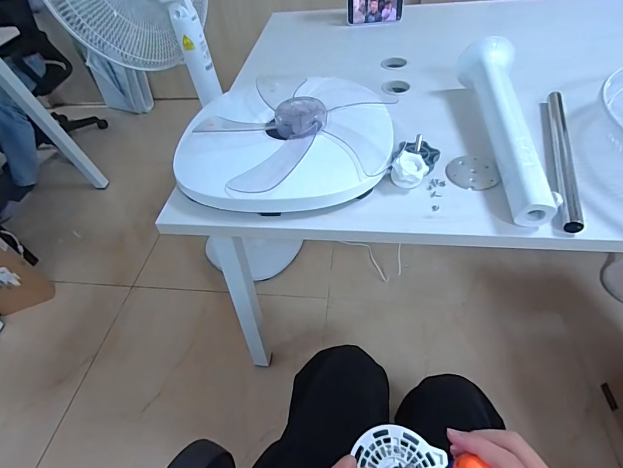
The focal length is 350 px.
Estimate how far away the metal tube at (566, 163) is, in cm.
58.4
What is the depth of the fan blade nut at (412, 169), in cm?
57.2
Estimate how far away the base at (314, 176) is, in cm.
65.0
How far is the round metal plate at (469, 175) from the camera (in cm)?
58.6
